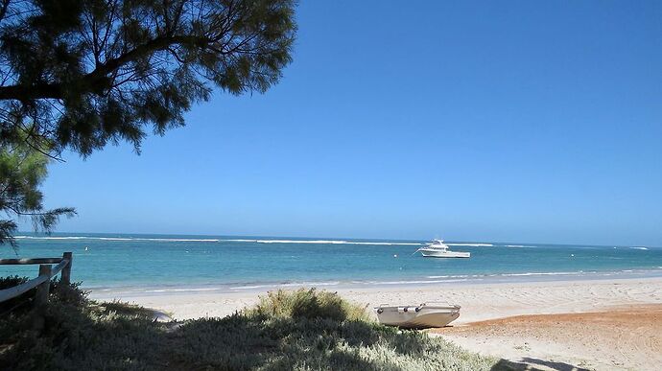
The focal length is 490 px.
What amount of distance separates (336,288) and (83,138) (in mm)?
20639

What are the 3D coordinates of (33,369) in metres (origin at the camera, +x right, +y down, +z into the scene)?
(-2.24, 1.38, 3.66)

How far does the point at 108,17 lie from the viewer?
4.16 meters

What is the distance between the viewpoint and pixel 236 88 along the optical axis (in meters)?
4.91

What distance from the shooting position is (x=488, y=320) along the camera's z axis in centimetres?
1330

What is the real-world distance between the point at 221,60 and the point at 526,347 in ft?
23.5

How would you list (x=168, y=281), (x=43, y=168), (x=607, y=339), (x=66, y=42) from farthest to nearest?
(x=168, y=281), (x=607, y=339), (x=43, y=168), (x=66, y=42)

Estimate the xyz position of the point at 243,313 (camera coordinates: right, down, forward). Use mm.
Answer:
(-1541, 2240, 8555)

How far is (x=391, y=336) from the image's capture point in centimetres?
587

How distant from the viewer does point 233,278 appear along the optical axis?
1133 inches

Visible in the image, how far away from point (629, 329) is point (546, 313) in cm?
456

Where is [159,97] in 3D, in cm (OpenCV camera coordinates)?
(-169, -87, 480)

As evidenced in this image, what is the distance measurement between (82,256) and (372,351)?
4602 cm

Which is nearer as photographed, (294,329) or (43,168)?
(294,329)

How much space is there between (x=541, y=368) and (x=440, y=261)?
48917mm

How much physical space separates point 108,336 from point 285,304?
2842 millimetres

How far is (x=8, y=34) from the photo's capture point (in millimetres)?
3502

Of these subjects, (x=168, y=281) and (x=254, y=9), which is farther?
(x=168, y=281)

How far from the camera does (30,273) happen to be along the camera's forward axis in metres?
26.7

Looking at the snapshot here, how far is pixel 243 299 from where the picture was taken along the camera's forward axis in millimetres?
18203

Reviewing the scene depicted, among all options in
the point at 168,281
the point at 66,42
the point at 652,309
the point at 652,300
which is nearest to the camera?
the point at 66,42

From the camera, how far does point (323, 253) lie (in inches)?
2675
